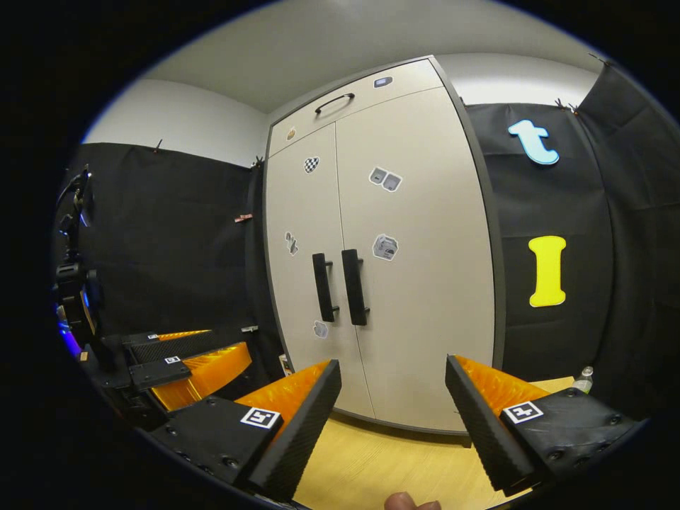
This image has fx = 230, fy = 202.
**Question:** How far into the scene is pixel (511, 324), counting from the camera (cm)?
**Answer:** Roughly 67.3 centimetres from the viewpoint.

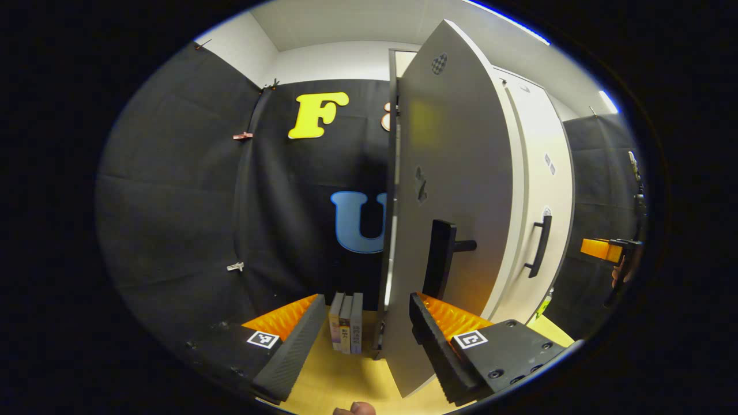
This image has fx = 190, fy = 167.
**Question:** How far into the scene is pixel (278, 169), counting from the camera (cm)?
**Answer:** Roughly 82.1 centimetres from the viewpoint.

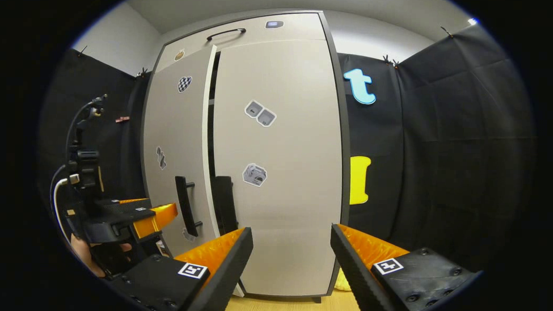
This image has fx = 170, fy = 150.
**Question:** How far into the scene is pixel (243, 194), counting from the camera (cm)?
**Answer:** Roughly 32.9 centimetres from the viewpoint.

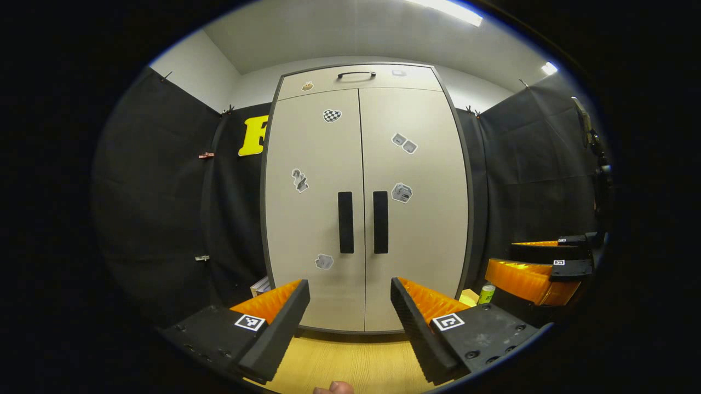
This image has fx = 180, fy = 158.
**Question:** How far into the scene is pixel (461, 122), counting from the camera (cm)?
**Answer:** Roughly 99.4 centimetres from the viewpoint.

